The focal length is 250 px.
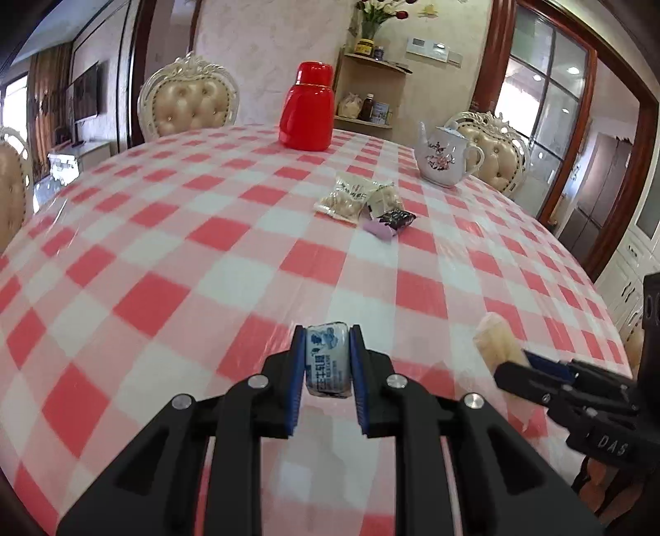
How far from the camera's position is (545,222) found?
1293mm

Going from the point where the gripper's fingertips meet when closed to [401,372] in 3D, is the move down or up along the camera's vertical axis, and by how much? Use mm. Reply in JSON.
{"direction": "down", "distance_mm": 40}

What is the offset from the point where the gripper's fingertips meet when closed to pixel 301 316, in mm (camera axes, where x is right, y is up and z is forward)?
(-21, -1, 65)

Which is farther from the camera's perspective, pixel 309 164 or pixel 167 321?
pixel 309 164

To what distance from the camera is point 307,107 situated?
509mm

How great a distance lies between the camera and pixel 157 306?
0.559 ft

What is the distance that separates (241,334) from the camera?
172mm

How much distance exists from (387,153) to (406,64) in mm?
926

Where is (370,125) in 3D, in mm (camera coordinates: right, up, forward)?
(229, 807, 1234)

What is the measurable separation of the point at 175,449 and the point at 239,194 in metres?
0.34

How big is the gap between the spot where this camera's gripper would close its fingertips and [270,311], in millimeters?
77

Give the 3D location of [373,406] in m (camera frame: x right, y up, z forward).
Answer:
(0.014, -0.043, 0.072)

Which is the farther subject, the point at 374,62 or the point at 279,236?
the point at 374,62

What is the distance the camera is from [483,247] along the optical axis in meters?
0.36

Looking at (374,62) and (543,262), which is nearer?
(543,262)

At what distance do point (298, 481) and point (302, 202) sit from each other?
0.33 metres

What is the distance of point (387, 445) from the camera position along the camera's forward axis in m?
0.13

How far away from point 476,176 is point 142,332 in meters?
1.46

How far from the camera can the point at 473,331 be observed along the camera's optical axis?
0.21m

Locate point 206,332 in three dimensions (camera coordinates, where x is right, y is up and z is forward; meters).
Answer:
(-0.089, -0.045, 0.165)

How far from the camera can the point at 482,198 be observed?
592 millimetres

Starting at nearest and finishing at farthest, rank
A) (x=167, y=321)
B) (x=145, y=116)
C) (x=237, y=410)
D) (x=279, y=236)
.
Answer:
(x=237, y=410) → (x=167, y=321) → (x=279, y=236) → (x=145, y=116)

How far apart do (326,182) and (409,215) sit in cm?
17.1

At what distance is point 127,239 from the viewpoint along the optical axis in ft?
0.73

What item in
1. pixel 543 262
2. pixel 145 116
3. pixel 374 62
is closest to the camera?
pixel 543 262

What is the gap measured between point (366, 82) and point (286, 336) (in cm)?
146.9

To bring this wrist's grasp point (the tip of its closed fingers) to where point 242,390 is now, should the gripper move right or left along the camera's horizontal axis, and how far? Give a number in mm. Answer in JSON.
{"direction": "left", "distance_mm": 29}
